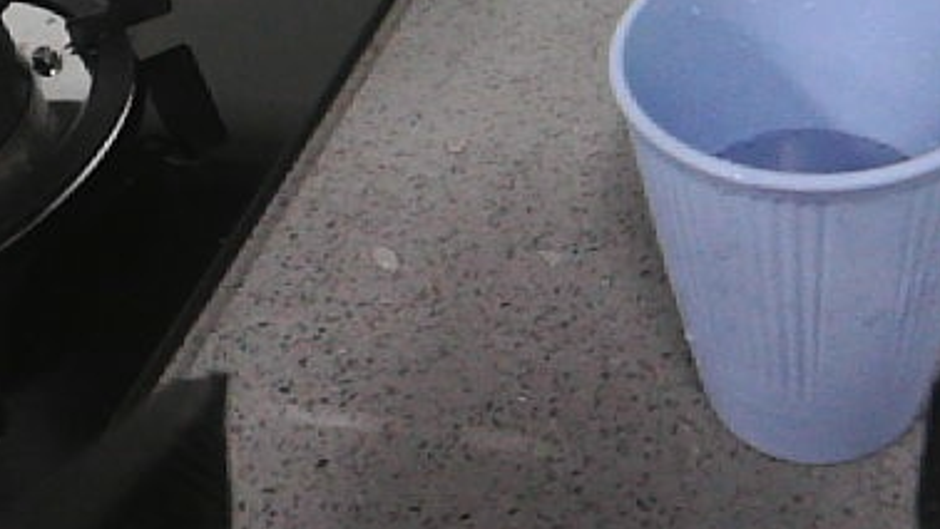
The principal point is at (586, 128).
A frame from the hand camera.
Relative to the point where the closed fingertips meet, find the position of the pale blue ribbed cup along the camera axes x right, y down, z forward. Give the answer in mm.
(56, -42, 174)
